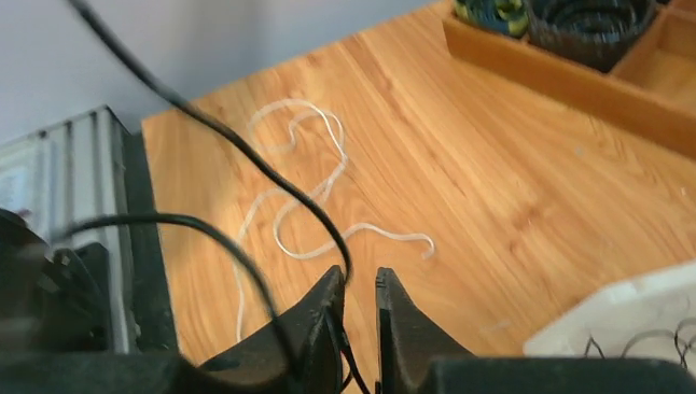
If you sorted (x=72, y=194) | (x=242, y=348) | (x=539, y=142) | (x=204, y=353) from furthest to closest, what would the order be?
(x=72, y=194), (x=539, y=142), (x=204, y=353), (x=242, y=348)

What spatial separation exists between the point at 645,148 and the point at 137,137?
51.5cm

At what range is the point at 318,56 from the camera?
0.545 m

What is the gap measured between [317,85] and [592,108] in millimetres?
275

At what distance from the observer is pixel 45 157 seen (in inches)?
20.80

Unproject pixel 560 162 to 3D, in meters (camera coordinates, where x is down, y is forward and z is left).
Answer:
(-0.029, 0.378, -0.179)

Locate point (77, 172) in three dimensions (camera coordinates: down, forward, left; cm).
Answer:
(-2.5, 50.4, 28.2)

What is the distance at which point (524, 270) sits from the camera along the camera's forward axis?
1.065 feet

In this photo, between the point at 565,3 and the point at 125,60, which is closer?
the point at 565,3

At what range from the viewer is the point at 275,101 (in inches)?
19.98

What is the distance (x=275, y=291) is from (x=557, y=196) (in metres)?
0.234

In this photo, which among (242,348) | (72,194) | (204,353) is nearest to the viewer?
(242,348)

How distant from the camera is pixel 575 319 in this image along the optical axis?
0.238 m

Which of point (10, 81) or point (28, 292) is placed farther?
point (10, 81)

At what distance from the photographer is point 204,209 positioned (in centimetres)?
43.1

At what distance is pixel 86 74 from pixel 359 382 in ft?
1.499

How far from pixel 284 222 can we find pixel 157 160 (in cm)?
17.5

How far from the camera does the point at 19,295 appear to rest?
27.3cm

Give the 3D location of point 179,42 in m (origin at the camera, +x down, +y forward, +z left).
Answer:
(-0.174, 0.545, 0.189)

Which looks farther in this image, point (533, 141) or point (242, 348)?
point (533, 141)

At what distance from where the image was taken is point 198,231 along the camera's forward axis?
0.416 metres

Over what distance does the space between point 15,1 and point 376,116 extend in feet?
1.179

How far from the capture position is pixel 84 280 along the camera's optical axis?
0.385 meters
